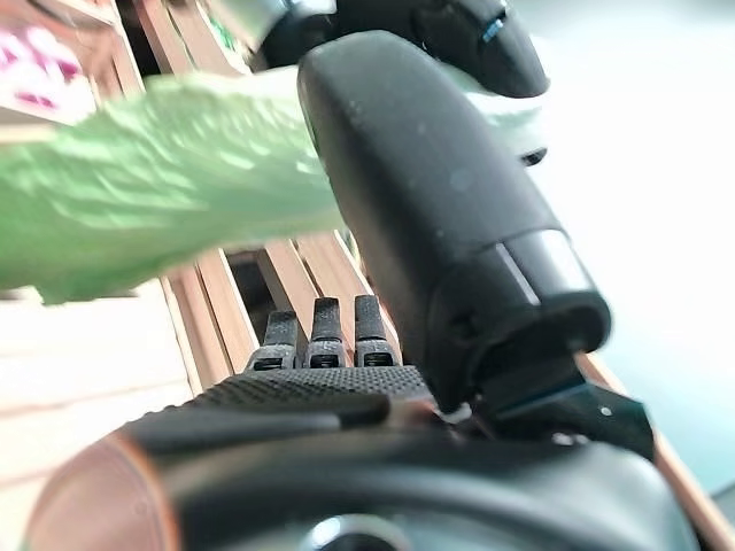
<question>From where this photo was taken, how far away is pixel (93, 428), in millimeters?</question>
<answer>274 millimeters</answer>
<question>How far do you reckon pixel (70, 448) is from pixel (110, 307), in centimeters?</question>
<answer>13.0 centimeters</answer>
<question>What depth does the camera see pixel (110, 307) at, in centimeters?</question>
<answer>34.1 centimeters</answer>
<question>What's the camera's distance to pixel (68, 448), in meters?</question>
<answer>0.257 meters</answer>
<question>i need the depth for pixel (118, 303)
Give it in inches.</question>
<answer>13.7 inches</answer>
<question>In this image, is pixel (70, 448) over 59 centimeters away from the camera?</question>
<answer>nope</answer>
